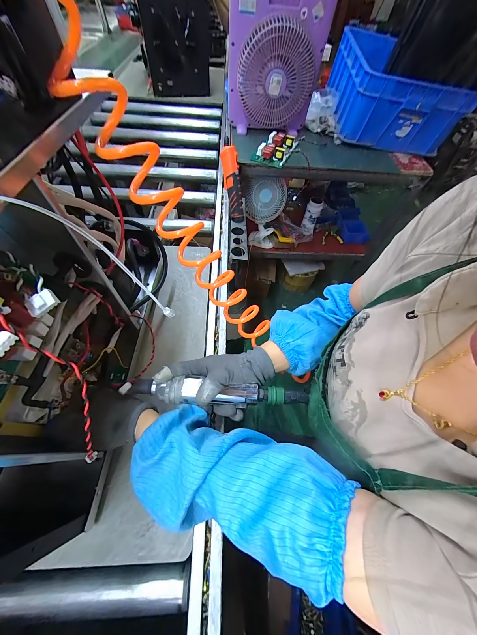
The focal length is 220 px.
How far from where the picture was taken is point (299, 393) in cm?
32.9

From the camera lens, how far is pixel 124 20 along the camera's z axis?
144.8 cm

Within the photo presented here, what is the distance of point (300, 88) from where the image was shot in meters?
0.754

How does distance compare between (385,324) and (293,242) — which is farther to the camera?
(293,242)

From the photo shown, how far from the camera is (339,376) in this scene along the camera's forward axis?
0.878 ft

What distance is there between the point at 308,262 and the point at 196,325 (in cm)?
98.8

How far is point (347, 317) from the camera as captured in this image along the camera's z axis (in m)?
0.342

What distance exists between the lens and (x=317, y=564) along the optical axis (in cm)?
17.3

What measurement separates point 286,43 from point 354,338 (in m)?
0.932

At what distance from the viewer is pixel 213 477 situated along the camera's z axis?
0.235 metres

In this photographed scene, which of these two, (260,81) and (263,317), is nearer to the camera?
(260,81)

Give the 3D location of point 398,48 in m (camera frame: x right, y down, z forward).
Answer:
(0.500, -0.842, 0.688)

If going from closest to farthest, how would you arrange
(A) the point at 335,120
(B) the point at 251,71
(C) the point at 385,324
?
(C) the point at 385,324
(B) the point at 251,71
(A) the point at 335,120

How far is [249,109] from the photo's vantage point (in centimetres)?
78.8

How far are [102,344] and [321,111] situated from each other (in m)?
1.165

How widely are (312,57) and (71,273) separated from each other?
1.005 m

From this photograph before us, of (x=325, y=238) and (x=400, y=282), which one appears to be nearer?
(x=400, y=282)

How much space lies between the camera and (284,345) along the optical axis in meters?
0.348

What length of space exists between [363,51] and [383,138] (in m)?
0.298

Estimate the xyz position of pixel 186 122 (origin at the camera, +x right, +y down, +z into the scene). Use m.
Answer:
(-0.232, -0.875, 0.983)

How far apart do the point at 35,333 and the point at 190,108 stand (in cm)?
127.6

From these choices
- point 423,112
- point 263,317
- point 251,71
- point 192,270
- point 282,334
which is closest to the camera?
point 282,334

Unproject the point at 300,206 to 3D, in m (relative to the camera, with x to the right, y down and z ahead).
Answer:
(0.362, -0.646, 1.279)
